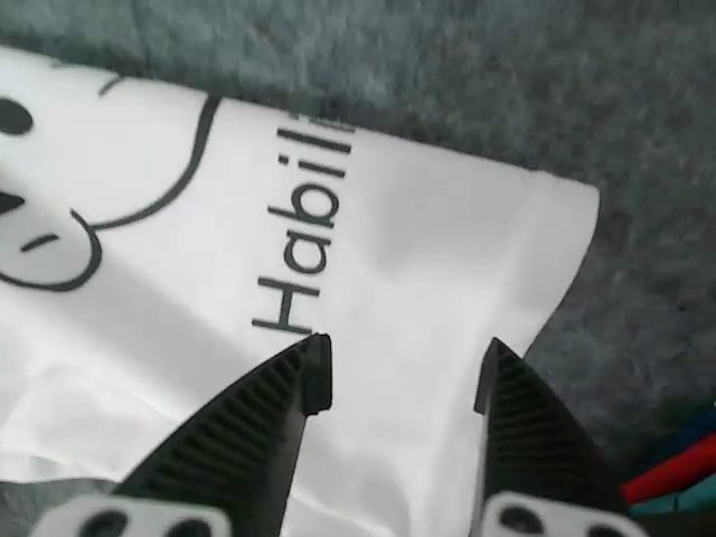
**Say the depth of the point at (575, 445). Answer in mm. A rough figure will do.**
88

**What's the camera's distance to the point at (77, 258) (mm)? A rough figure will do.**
156

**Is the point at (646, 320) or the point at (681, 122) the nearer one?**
point at (681, 122)

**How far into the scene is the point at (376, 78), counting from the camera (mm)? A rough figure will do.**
137

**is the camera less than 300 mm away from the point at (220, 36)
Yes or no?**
Yes.

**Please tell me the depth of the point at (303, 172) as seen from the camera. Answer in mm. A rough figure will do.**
143

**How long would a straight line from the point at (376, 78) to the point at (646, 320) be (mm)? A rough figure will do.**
114

